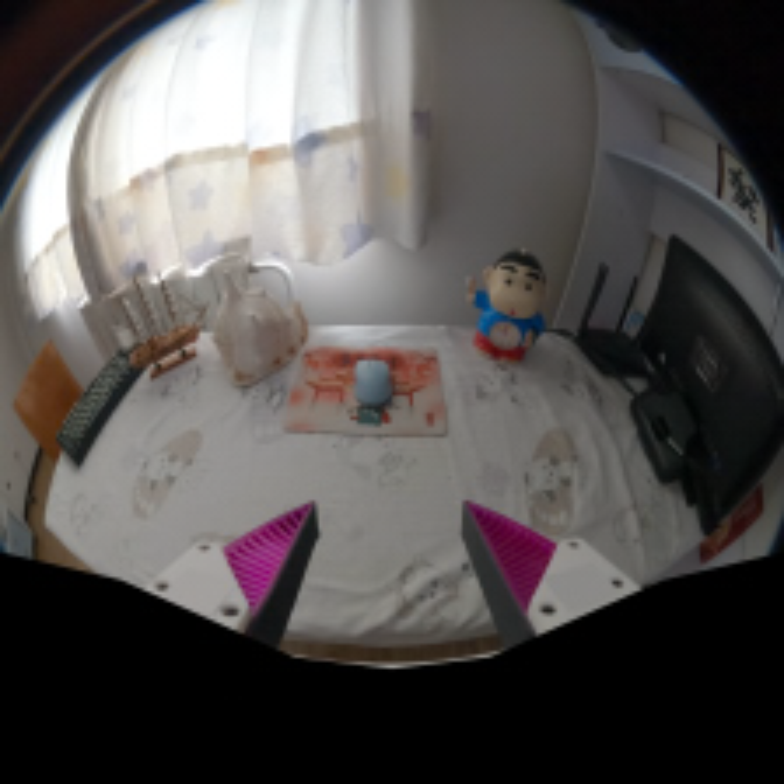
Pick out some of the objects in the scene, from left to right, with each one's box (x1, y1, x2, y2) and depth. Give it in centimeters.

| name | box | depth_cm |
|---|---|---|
| wooden model sailboat | [122, 276, 206, 378] | 49.7 |
| red illustrated placemat | [284, 346, 448, 438] | 50.8 |
| light blue cup | [354, 360, 392, 406] | 49.6 |
| cartoon boy figurine | [466, 248, 546, 360] | 47.8 |

